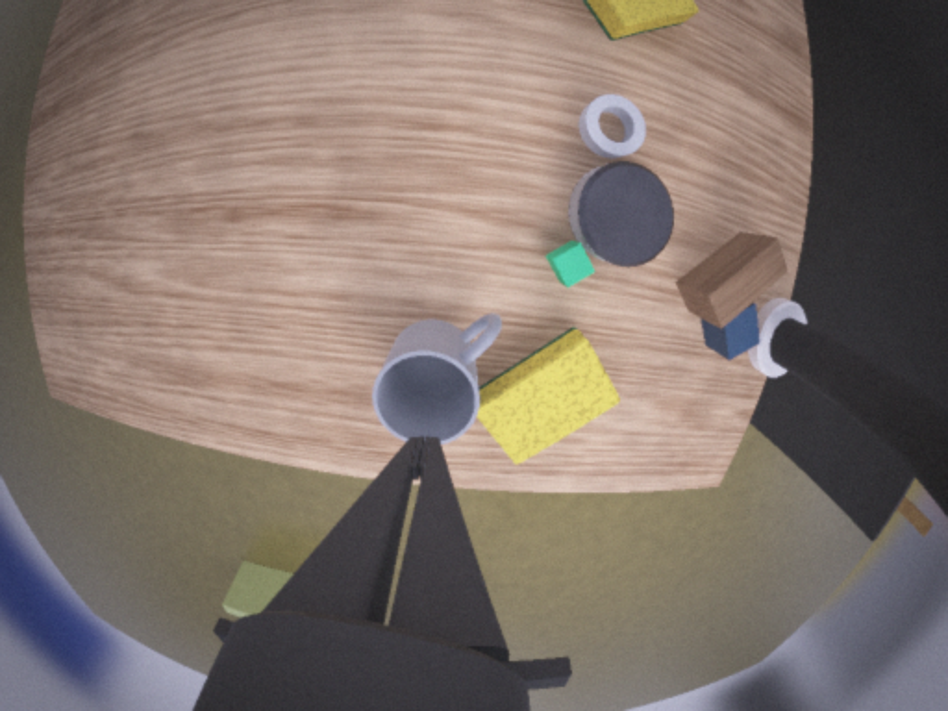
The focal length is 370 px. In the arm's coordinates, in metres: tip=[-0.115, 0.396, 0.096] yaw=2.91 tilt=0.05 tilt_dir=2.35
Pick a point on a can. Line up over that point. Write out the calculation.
Can: pixel (621, 213)
Spot straight below the gripper: (440, 341)
Offset right in the image ≈ 0.140 m
Offset up in the image ≈ 0.112 m
Image right, in the arm's axes = (cos(yaw), sin(yaw)) = (cos(2.91), sin(2.91)) = (-0.973, 0.230)
Image up, in the arm's axes = (-sin(yaw), cos(yaw)) = (-0.230, -0.973)
Move = offset right × image right + offset up × image up = 0.140 × (-0.973, 0.230) + 0.112 × (-0.230, -0.973) = (-0.162, -0.077) m
Target = tip + move = (-0.115, 0.396) + (-0.162, -0.077) = (-0.277, 0.319) m
Length of the move = √((-0.162)² + (-0.077)²) = 0.179 m
Lined up before the move (within 0.02 m)? 0.179 ≥ 0.02, so no
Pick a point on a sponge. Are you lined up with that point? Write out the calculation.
Sponge: pixel (547, 397)
Spot straight below the gripper: (440, 341)
Offset right in the image ≈ 0.089 m
Offset up in the image ≈ -0.039 m
Image right, in the arm's axes = (cos(yaw), sin(yaw)) = (cos(2.91), sin(2.91)) = (-0.973, 0.230)
Image up, in the arm's axes = (-sin(yaw), cos(yaw)) = (-0.230, -0.973)
Move = offset right × image right + offset up × image up = 0.089 × (-0.973, 0.230) + (-0.039) × (-0.230, -0.973) = (-0.078, 0.058) m
Target = tip + move = (-0.115, 0.396) + (-0.078, 0.058) = (-0.193, 0.454) m
Length of the move = √((-0.078)² + 0.058²) = 0.097 m
Lined up (within 0.02 m)? 0.097 ≥ 0.02, so no
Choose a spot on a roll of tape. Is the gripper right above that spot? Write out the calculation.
Roll of tape: pixel (626, 119)
Spot straight below the gripper: (440, 341)
Offset right in the image ≈ 0.156 m
Offset up in the image ≈ 0.197 m
Image right, in the arm's axes = (cos(yaw), sin(yaw)) = (cos(2.91), sin(2.91)) = (-0.973, 0.230)
Image up, in the arm's axes = (-sin(yaw), cos(yaw)) = (-0.230, -0.973)
Move = offset right × image right + offset up × image up = 0.156 × (-0.973, 0.230) + 0.197 × (-0.230, -0.973) = (-0.197, -0.156) m
Target = tip + move = (-0.115, 0.396) + (-0.197, -0.156) = (-0.312, 0.240) m
Length of the move = √((-0.197)² + (-0.156)²) = 0.251 m
Lined up (within 0.02 m)? 0.251 ≥ 0.02, so no
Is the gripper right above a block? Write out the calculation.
Block: pixel (571, 263)
Spot straight below the gripper: (440, 341)
Offset right in the image ≈ 0.104 m
Offset up in the image ≈ 0.071 m
Image right, in the arm's axes = (cos(yaw), sin(yaw)) = (cos(2.91), sin(2.91)) = (-0.973, 0.230)
Image up, in the arm's axes = (-sin(yaw), cos(yaw)) = (-0.230, -0.973)
Move = offset right × image right + offset up × image up = 0.104 × (-0.973, 0.230) + 0.071 × (-0.230, -0.973) = (-0.118, -0.045) m
Target = tip + move = (-0.115, 0.396) + (-0.118, -0.045) = (-0.233, 0.351) m
Length of the move = √((-0.118)² + (-0.045)²) = 0.126 m
Lined up (within 0.02 m)? 0.126 ≥ 0.02, so no
